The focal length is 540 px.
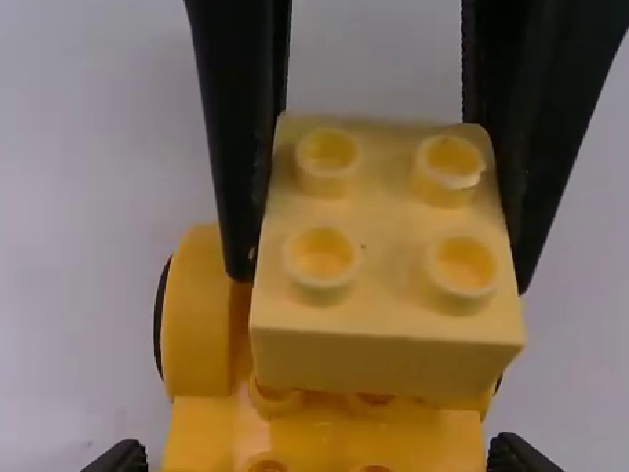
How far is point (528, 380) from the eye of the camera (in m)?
0.113

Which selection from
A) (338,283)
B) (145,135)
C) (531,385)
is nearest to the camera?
(338,283)

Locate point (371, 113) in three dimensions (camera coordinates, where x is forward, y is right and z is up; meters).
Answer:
(0.161, 0.017, 0.036)

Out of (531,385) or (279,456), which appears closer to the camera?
(279,456)

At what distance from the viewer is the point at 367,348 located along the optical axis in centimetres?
6.4

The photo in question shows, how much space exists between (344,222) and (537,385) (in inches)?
2.69

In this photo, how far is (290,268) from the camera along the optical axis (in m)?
0.064

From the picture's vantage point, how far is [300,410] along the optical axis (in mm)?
88

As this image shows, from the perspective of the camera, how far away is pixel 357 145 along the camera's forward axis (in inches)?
2.95

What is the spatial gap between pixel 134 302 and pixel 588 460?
101mm

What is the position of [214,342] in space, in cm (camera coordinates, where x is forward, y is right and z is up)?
(8.8, -1.6, -1.8)

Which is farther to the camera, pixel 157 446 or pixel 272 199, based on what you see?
pixel 157 446

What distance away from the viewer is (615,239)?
0.445 ft

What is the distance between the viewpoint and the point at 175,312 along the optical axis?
0.088 m

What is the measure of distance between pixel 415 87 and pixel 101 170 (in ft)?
0.313

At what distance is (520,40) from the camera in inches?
3.67

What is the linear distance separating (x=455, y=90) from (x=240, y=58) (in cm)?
11.9

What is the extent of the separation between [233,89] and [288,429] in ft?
0.177

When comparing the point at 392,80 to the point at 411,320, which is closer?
the point at 411,320

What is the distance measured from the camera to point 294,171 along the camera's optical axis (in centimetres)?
7.5

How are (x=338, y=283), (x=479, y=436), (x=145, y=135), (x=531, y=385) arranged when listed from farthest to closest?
1. (x=145, y=135)
2. (x=531, y=385)
3. (x=479, y=436)
4. (x=338, y=283)

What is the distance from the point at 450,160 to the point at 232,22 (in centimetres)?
3.4

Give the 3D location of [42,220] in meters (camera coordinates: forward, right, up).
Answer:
(0.135, -0.068, 0.004)
